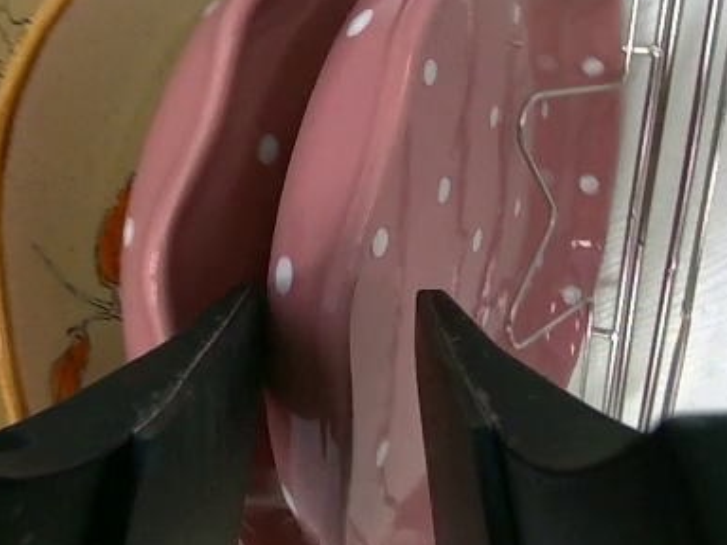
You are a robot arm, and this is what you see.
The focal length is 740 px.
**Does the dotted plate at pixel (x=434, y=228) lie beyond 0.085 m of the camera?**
yes

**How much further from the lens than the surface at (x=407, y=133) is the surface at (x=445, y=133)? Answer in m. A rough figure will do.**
0.03 m

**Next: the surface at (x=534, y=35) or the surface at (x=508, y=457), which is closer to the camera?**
the surface at (x=508, y=457)

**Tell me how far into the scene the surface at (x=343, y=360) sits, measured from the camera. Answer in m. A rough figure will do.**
0.14 m

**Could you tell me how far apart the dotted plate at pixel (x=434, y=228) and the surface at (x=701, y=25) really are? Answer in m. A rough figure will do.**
0.16 m

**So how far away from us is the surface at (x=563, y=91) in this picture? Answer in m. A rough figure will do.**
0.23 m

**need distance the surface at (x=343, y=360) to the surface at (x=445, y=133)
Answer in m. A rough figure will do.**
0.06 m

